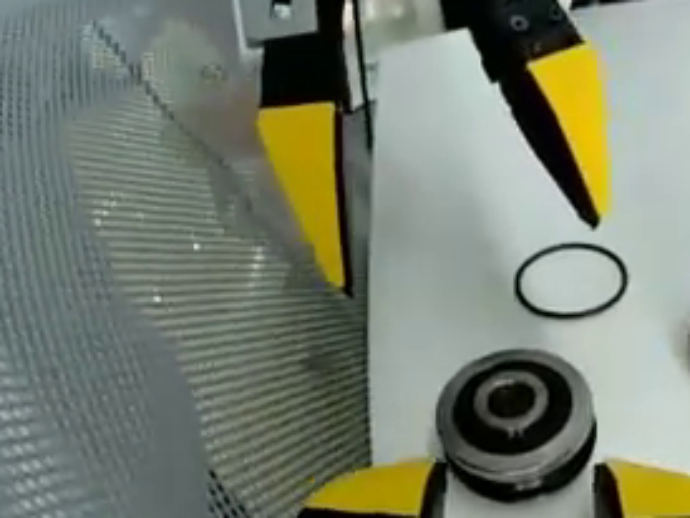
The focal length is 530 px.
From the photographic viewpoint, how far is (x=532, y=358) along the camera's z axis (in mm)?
139

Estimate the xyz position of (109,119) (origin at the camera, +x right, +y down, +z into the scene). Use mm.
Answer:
(-116, -59, 229)

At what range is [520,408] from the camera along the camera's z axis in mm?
128

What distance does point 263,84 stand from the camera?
13.9cm

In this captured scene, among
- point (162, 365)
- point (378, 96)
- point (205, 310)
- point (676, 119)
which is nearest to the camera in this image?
point (162, 365)

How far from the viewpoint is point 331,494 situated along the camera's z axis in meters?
0.096

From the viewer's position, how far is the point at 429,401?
0.163 metres

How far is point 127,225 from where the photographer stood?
210mm

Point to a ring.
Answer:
(570, 280)

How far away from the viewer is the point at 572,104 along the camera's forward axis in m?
0.124

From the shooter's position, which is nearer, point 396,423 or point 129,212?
point 396,423

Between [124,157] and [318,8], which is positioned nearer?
[318,8]

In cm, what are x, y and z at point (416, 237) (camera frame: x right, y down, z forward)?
(3.2, -1.0, 23.6)

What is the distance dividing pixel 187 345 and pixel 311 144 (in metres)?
0.095

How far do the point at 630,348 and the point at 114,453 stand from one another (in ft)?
0.519

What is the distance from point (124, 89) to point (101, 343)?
141 mm

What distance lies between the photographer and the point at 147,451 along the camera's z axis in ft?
0.465

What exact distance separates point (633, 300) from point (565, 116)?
7.7cm
